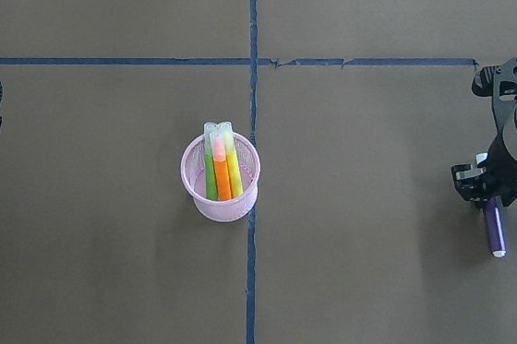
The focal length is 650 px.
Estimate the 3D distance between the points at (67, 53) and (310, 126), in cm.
35.4
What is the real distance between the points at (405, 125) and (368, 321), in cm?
26.0
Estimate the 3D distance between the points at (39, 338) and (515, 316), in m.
0.571
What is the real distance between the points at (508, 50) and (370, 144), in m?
0.246
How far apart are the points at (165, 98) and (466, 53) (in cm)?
42.3
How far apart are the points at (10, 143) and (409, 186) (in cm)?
52.7
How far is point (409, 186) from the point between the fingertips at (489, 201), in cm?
10.2
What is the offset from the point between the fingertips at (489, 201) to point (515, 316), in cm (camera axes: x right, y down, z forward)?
1.6, 13.5, -4.4
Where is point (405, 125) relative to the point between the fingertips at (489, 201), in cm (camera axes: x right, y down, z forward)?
-9.9, -9.7, 4.0
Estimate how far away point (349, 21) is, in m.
0.926
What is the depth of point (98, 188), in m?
0.829
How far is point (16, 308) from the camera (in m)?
0.777
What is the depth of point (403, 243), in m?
0.809
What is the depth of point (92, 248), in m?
0.803
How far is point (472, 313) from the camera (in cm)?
78.3
